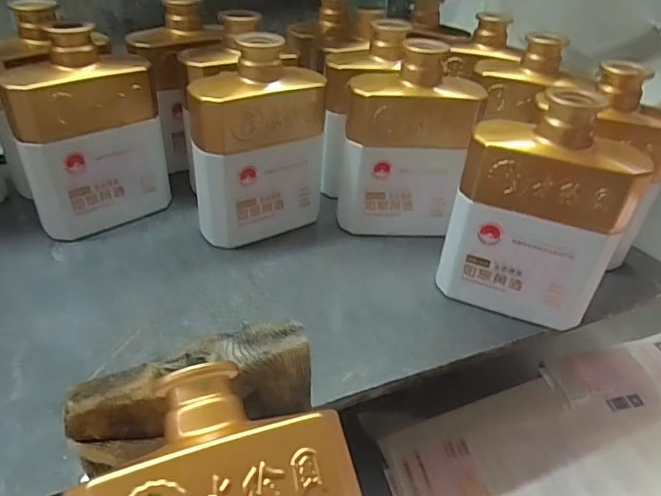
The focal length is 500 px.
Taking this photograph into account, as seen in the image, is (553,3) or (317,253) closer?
(317,253)

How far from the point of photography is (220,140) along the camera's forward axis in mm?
382

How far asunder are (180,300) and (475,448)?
0.918 ft

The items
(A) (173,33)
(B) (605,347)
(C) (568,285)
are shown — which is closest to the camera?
(C) (568,285)

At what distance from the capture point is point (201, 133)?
0.384m

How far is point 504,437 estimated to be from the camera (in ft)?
1.457

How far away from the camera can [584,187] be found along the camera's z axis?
31.9 cm

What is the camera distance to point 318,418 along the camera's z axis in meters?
0.215

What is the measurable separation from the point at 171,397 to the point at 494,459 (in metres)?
0.316

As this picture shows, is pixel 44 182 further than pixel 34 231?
No

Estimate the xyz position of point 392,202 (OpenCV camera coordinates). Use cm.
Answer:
(5.6, -4.2, 45.3)

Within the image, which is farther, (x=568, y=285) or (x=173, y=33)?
(x=173, y=33)

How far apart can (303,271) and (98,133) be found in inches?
7.95

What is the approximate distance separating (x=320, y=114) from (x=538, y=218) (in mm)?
190

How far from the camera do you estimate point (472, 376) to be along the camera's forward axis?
18.86 inches

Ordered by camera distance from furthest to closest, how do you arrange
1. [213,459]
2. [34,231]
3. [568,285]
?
[34,231] > [568,285] > [213,459]

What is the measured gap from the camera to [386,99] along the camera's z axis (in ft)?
1.304

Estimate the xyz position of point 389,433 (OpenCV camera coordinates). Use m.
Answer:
(0.051, 0.162, 0.435)

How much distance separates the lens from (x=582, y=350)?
0.533 m

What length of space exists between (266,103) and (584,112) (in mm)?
221

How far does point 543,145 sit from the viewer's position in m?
0.320

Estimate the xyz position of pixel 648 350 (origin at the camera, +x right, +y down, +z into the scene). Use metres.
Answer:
(0.345, 0.111, 0.543)

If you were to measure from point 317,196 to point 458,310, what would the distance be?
0.559ft
